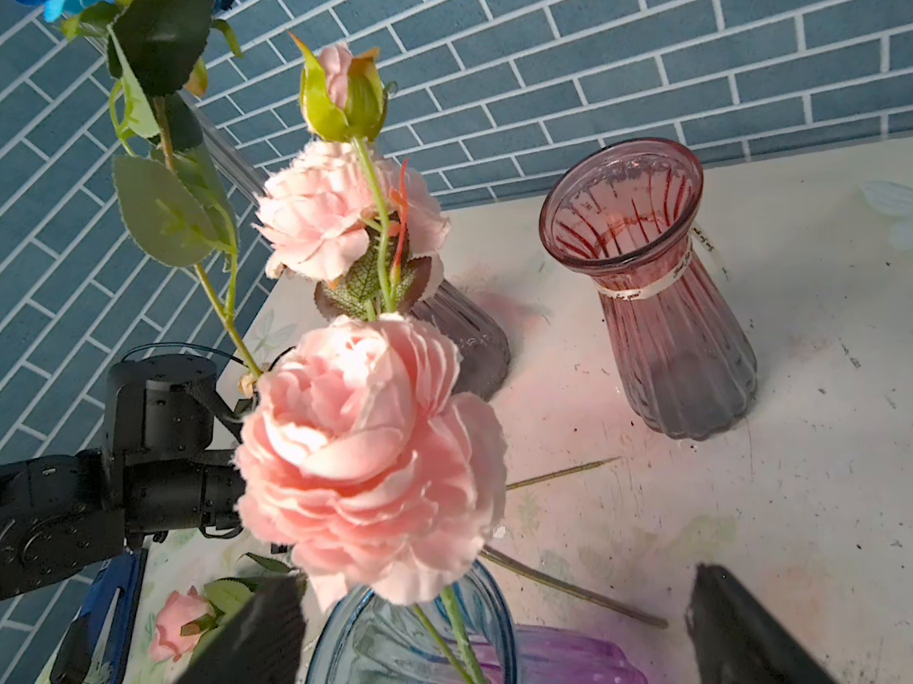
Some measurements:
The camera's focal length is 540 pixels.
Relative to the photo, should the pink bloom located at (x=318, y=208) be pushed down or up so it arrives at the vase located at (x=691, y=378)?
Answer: down
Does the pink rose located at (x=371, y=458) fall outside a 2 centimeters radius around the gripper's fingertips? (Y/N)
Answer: Y
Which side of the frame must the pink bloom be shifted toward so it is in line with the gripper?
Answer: right
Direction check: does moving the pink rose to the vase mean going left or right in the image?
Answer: right
